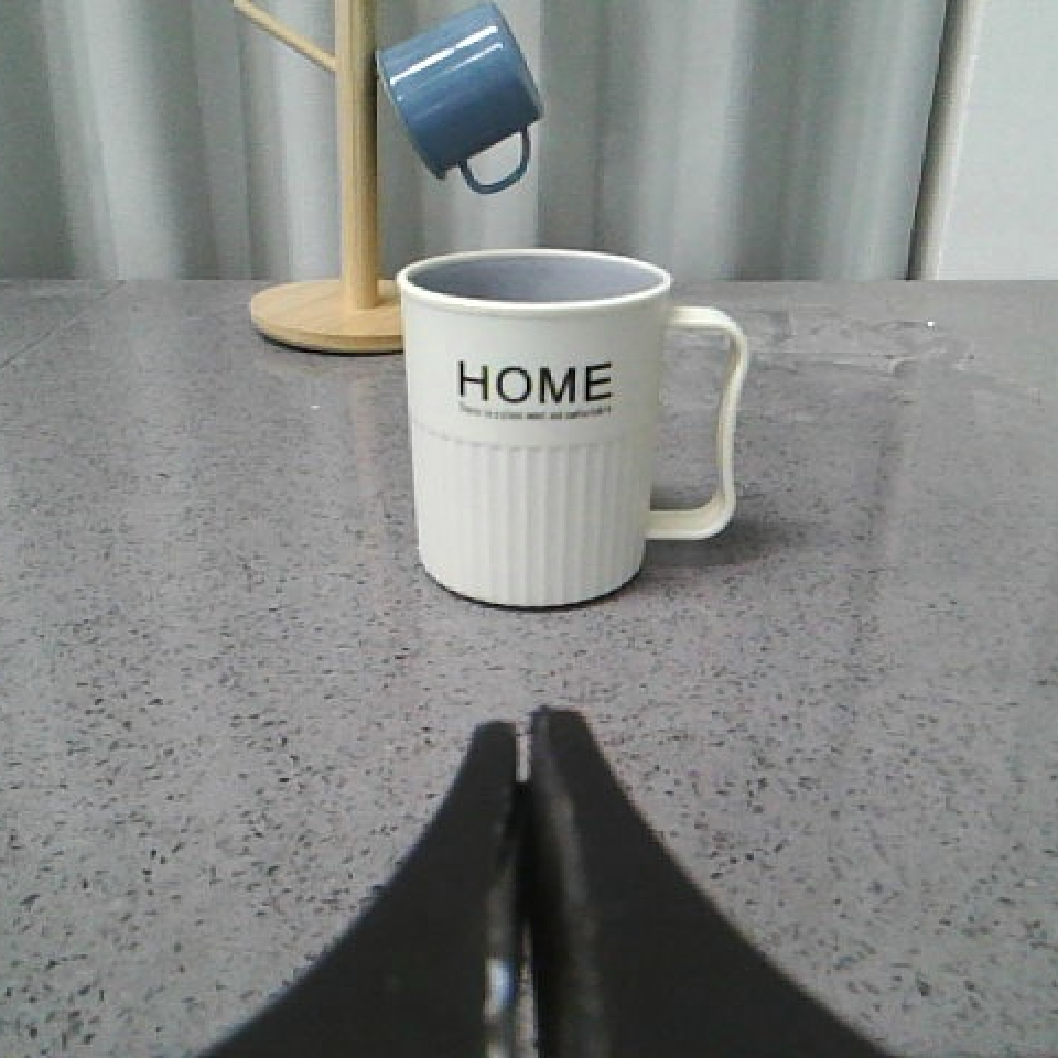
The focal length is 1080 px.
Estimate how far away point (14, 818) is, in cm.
24.6
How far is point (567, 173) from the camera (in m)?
0.765
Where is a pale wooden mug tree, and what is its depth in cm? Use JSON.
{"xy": [351, 199], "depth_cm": 60.5}
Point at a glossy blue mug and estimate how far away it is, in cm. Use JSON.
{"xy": [463, 91], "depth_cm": 55.3}
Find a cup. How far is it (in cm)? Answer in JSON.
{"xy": [536, 430], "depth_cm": 30.8}
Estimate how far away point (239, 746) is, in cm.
27.2
